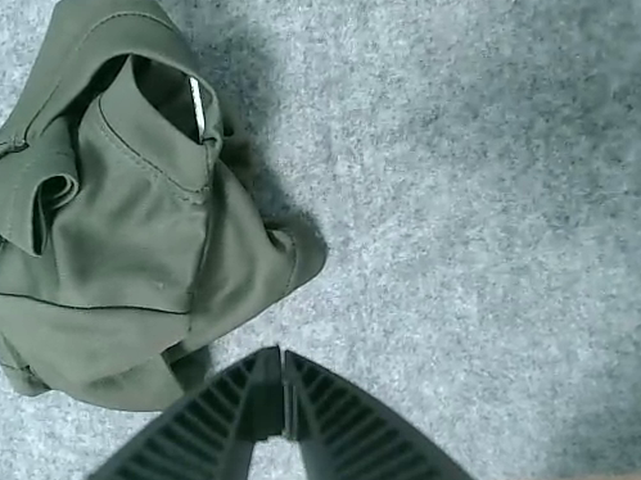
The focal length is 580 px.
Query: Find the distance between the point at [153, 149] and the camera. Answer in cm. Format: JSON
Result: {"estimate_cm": 21.3}
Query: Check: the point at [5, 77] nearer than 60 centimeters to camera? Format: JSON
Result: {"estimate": true}
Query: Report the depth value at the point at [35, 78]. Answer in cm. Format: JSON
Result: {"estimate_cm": 25.0}
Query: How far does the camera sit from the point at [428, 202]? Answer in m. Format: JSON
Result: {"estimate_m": 0.241}
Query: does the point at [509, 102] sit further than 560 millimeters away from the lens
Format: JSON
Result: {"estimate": false}
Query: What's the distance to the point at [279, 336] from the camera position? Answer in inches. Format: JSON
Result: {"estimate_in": 10.3}
